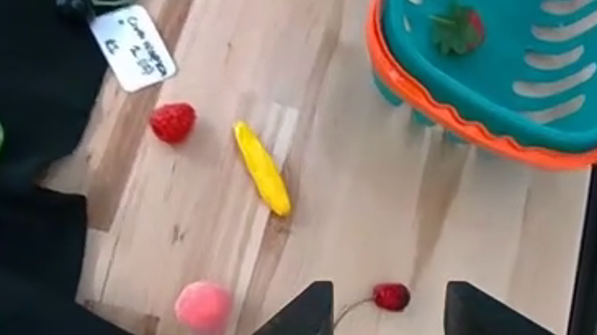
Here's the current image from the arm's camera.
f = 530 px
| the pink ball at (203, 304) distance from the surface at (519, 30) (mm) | 314 |
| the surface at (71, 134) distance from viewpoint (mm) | 332 |
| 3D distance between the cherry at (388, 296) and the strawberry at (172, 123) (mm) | 172 |
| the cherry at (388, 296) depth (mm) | 332 |
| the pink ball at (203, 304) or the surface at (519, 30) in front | pink ball at (203, 304) |
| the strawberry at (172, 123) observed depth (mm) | 332 |
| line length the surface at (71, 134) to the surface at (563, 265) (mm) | 344 |
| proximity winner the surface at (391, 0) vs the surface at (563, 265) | surface at (391, 0) |
